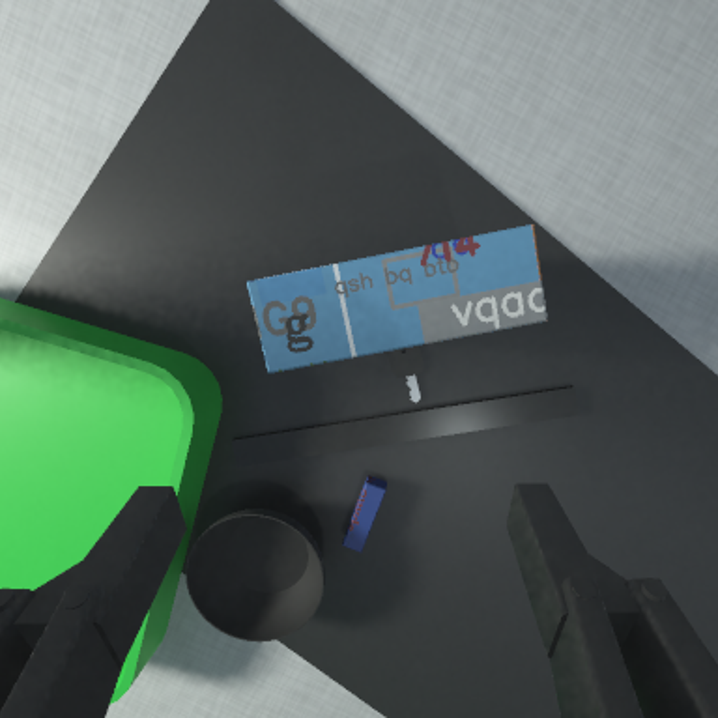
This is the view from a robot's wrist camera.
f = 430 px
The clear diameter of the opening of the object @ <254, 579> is 9.9cm.
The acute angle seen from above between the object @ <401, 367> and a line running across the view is 75 deg.
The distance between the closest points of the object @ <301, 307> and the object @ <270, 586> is 13.4cm.
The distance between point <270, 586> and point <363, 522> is 9.9cm.
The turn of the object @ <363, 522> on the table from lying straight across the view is 70 deg.
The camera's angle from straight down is 10 deg.
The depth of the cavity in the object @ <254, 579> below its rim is 3.0cm.
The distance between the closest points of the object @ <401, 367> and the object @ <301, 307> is 1.6cm.
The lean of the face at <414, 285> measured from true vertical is 90 deg.
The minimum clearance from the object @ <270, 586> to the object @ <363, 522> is 1.7cm.
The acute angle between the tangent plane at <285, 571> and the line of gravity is 90 deg.
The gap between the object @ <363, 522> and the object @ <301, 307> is 11.2cm.
